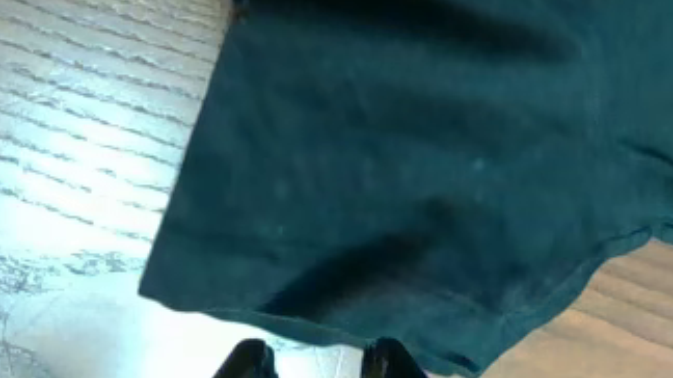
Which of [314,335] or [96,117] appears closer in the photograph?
[96,117]

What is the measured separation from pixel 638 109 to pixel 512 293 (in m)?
0.074

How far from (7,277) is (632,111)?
20.3cm

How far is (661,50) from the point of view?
0.213 metres

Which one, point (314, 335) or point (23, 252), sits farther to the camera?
point (314, 335)

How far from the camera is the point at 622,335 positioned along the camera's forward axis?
0.252 meters

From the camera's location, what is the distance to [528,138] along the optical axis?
215 millimetres

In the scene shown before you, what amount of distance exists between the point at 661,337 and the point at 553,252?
2.45 inches

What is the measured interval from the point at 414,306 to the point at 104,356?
0.102m

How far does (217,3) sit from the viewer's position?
0.185 meters

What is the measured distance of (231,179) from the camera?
0.671ft

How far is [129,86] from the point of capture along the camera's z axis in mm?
190

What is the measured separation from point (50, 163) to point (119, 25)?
45 millimetres

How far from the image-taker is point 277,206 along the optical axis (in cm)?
21.0

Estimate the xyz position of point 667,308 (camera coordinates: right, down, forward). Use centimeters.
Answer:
(12.0, 4.3, 25.0)

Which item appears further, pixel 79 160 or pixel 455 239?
pixel 455 239

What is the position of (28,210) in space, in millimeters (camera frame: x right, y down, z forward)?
(-91, 6, 198)

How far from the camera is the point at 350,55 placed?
19.6 centimetres

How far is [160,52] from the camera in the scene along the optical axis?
188 mm

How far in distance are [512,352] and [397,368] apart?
176 mm

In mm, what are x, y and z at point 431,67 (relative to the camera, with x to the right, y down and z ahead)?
(28, -37, 202)
